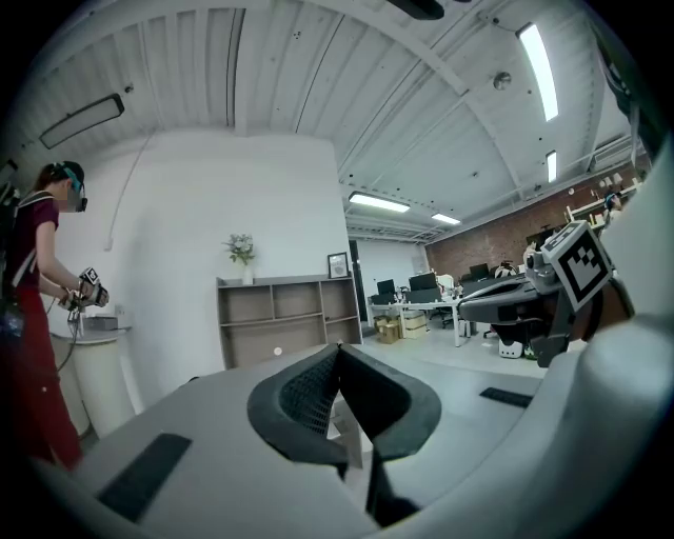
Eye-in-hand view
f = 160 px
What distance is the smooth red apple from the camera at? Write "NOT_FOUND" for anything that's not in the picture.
NOT_FOUND
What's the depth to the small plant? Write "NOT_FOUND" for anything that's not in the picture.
0.83 m
